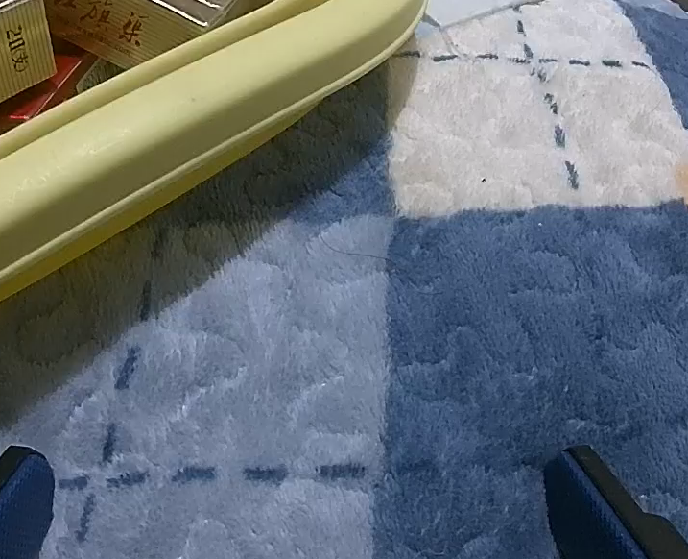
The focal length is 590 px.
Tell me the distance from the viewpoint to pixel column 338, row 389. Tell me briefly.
Estimated at 11.3 centimetres.
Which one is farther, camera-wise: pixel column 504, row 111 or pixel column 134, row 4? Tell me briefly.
Pixel column 504, row 111, by depth.
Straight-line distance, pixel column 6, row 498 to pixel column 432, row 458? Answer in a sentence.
They're about 7.5 centimetres apart.
